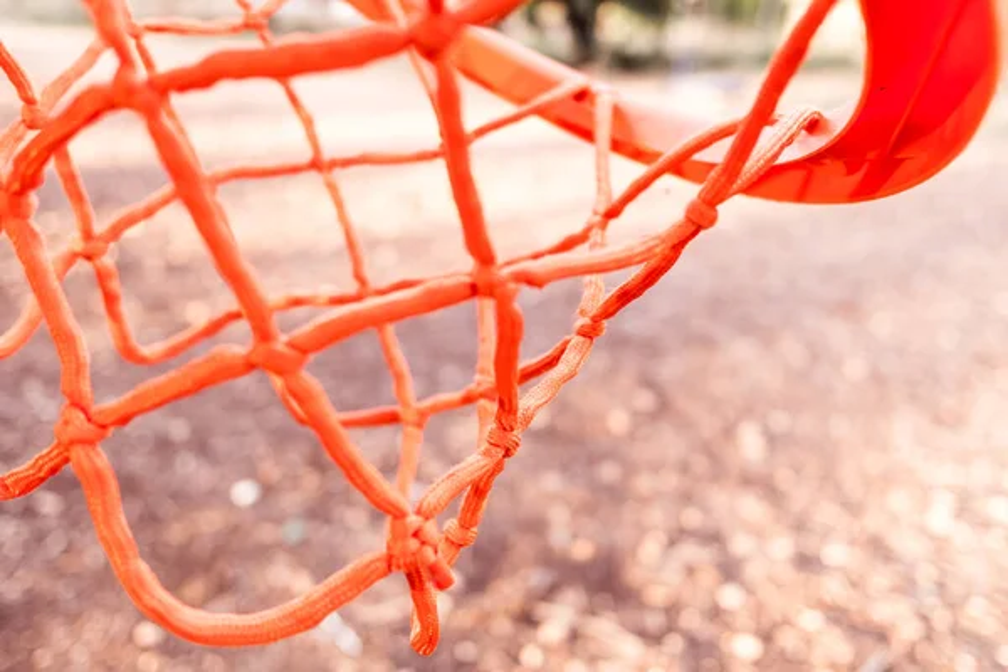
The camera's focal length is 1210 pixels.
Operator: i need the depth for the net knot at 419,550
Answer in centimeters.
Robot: 41.7
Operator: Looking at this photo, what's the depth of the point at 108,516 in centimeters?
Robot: 41.7
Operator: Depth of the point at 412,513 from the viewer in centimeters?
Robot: 42.1
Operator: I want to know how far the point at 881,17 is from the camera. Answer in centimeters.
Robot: 42.4
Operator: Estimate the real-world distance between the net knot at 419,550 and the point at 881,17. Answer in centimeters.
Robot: 24.6
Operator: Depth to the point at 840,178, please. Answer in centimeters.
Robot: 48.4
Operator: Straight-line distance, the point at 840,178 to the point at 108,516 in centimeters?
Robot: 30.6
